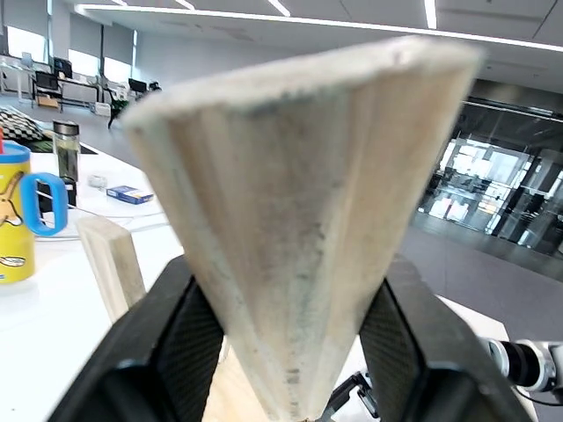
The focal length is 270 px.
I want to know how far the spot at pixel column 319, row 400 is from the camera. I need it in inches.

About 4 in.

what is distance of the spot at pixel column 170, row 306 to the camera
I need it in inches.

About 2 in.

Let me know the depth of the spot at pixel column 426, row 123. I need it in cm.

About 4 cm.

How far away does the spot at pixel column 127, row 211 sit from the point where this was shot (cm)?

About 74 cm.

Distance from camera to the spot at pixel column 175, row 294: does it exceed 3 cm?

Yes.

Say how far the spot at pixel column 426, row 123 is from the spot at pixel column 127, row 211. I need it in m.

About 0.84 m.

